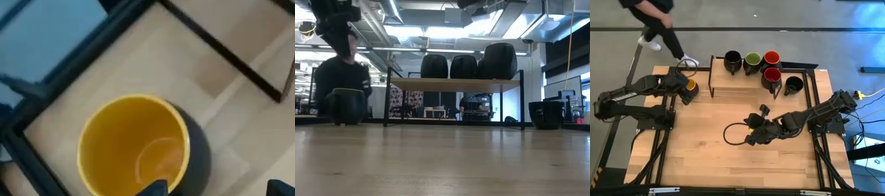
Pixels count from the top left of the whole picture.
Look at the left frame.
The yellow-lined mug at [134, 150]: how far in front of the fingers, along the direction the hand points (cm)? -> 17 centimeters
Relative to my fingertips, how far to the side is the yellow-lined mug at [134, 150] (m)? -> left 0.06 meters
